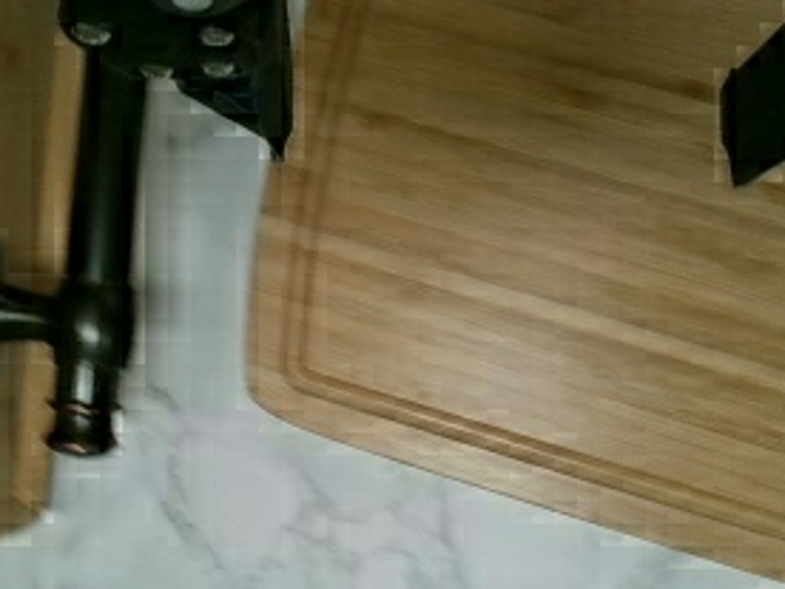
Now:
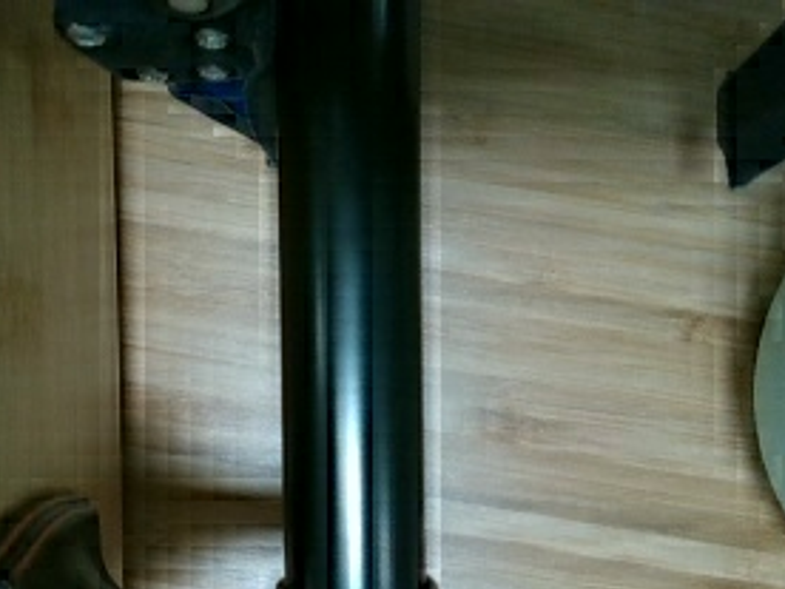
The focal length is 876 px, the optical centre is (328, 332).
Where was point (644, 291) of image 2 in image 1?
out of view
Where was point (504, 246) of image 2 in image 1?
out of view
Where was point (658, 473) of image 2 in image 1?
out of view
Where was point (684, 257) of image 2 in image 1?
out of view
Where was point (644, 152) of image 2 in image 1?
out of view
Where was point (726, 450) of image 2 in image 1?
out of view
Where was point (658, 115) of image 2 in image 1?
out of view
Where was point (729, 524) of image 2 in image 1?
out of view
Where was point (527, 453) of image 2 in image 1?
out of view
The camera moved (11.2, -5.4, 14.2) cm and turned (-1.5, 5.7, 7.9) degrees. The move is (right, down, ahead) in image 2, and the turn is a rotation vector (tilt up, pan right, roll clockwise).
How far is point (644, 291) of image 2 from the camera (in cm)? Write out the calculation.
In image 1: out of view, so can't triangulate
Depth ≈ 20.3 cm
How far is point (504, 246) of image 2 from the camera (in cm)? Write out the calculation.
In image 1: out of view, so can't triangulate
Depth ≈ 20.2 cm
